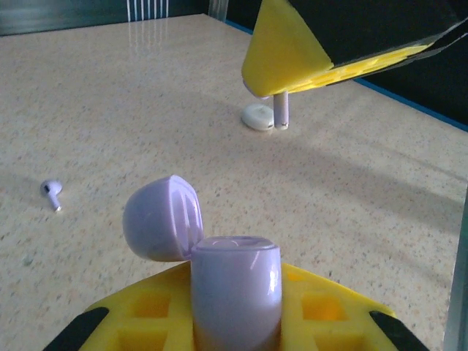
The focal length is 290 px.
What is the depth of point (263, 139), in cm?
39.0
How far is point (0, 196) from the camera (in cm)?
24.8
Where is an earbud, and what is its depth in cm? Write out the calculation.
Location: (51, 188)
Opposite edges: (51, 180), (51, 205)
Size in pixels = 205 − 180 = 25 px
Real size ≈ 2.2 cm
Distance from the camera = focal length × real size / size in pixels = 290 × 2.2 / 25 = 25.5 cm
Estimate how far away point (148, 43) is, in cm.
55.6
